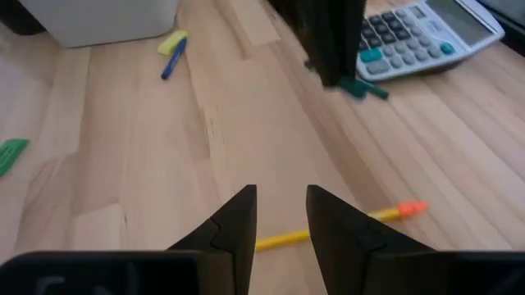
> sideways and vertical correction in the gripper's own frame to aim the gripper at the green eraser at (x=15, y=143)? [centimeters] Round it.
left 29 / down 4
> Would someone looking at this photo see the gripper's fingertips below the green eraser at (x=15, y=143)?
yes
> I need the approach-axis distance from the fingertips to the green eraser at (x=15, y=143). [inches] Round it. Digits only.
7
